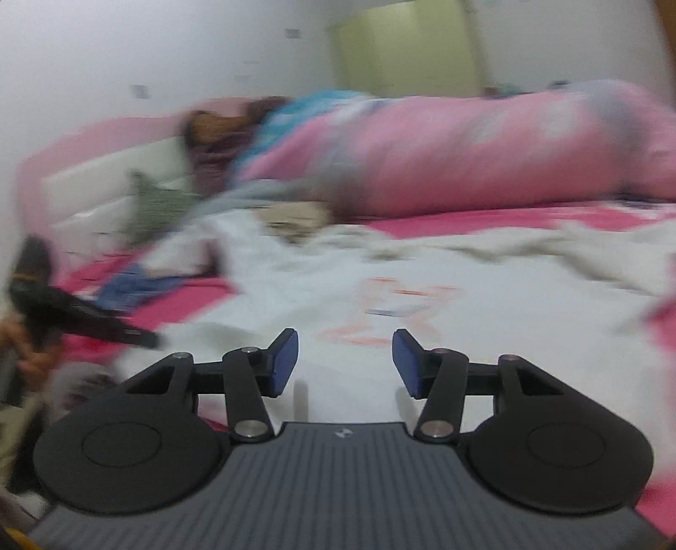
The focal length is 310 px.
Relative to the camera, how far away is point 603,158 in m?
0.434

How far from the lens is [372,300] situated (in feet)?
1.108

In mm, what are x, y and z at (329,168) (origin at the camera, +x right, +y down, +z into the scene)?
(-30, -218, 616)

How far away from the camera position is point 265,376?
9.2cm

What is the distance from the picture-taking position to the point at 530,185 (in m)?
0.497

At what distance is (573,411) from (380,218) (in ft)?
1.938

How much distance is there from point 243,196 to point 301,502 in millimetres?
738

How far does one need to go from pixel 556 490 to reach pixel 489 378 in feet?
0.156

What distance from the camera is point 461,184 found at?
1.751 feet

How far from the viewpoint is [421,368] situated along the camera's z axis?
0.094 meters

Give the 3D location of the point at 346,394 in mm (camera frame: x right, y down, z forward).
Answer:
(1, 79, 200)

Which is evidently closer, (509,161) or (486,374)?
(486,374)

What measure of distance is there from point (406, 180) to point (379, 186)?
0.054 m

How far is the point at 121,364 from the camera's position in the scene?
284mm

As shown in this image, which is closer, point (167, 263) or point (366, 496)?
point (366, 496)

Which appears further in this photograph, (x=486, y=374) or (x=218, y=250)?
(x=218, y=250)

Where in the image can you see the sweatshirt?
(465, 304)

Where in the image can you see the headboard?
[105,178]

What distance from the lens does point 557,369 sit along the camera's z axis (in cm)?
16.5
